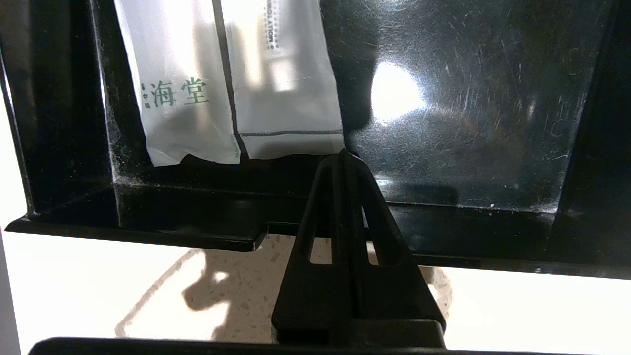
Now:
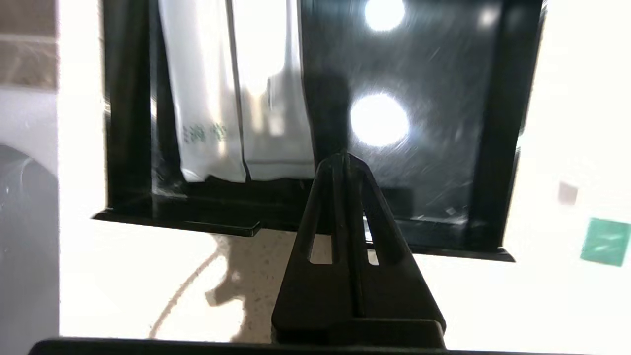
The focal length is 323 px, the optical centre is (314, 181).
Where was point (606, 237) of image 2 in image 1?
out of view
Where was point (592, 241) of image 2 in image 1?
out of view
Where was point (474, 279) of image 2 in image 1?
[516, 322]
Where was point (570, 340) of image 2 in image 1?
out of view
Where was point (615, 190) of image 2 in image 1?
out of view
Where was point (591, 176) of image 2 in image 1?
out of view
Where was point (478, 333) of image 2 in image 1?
out of view
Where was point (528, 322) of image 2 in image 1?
out of view
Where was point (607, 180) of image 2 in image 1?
out of view
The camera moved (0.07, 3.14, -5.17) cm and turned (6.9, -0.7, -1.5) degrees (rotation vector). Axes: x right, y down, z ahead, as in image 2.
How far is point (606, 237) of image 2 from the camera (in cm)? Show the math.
Same point in image 1: out of view, so can't triangulate
Depth by eye ≈ 19.3 cm
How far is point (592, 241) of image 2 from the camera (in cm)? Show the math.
Same point in image 1: out of view, so can't triangulate
Depth by eye ≈ 19.4 cm
